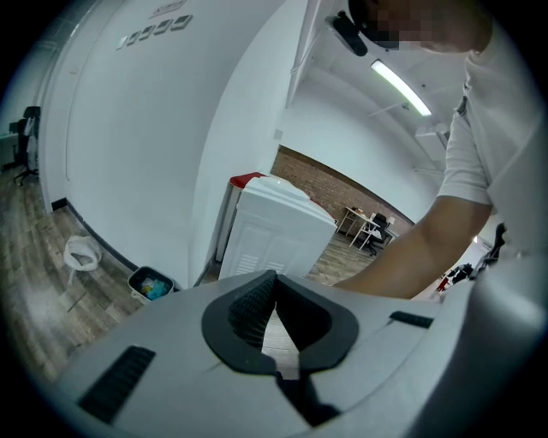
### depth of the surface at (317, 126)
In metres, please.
approximately 2.266 m

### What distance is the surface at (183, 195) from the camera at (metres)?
approximately 0.417 m

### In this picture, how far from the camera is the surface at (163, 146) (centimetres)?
approximately 35.0 cm

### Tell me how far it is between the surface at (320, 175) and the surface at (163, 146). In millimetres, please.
approximately 2853 mm

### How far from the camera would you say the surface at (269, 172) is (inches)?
approximately 105.9 in

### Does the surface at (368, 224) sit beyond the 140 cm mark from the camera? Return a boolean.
true

